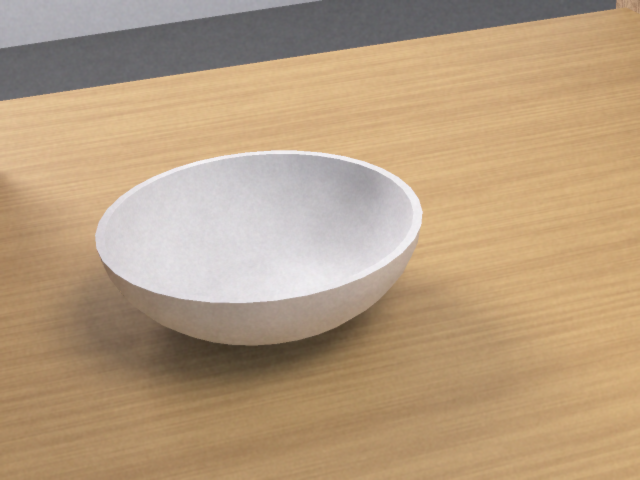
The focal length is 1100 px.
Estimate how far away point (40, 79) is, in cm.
333.1
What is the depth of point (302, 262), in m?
0.407
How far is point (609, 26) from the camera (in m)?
0.638
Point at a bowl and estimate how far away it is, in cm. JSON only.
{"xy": [260, 244], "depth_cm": 41.8}
